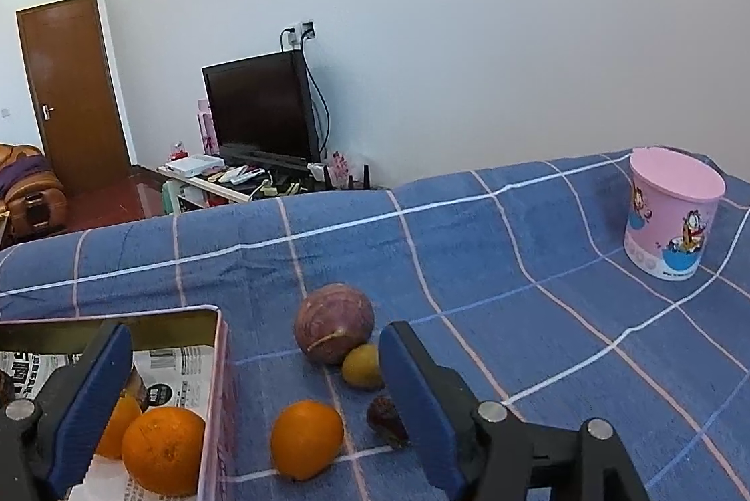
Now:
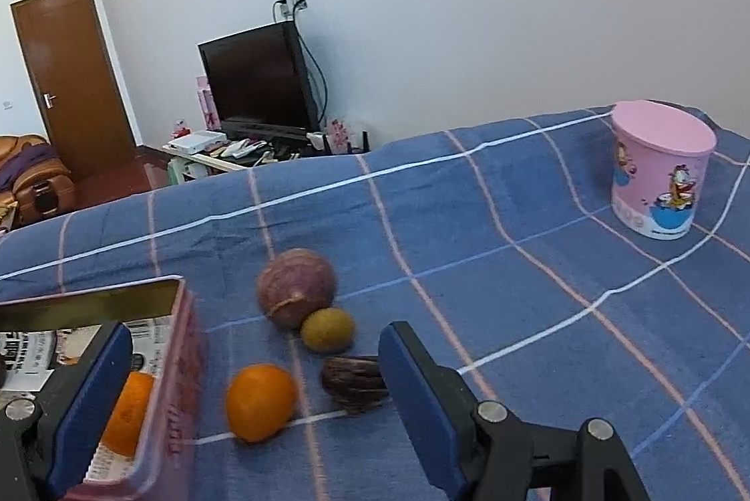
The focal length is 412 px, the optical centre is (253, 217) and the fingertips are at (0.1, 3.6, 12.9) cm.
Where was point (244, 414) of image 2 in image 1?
[292, 451]
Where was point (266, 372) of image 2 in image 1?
[313, 409]
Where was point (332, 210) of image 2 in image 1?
[363, 245]
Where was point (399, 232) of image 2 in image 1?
[427, 269]
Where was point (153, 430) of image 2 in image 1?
[208, 473]
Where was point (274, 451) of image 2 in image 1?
[320, 487]
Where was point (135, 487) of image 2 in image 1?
out of view
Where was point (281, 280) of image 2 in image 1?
[324, 315]
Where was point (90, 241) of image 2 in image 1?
[108, 263]
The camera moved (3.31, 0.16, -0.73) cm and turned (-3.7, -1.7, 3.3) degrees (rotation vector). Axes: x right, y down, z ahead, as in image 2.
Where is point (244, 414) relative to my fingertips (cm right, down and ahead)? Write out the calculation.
Match in image 1: (292, 451)
Lens distortion: too large to triangulate
Depth ≈ 17.5 cm
Right of the camera ≈ -0.4 cm
Down from the camera ≈ 9.1 cm
Offset = (right, down, depth) − fingertips = (-0.4, 9.1, 17.5) − (0.1, 3.6, 12.9) = (-0.5, 5.5, 4.6) cm
Is that point where the fingertips would close? no
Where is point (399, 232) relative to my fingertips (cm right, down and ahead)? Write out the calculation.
Match in image 1: (427, 269)
Lens distortion: too large to triangulate
Depth ≈ 29.4 cm
Right of the camera ≈ 10.9 cm
Down from the camera ≈ 1.1 cm
Offset = (right, down, depth) − fingertips = (10.9, 1.1, 29.4) − (0.1, 3.6, 12.9) = (10.8, -2.5, 16.5) cm
Is that point where the fingertips would close? no
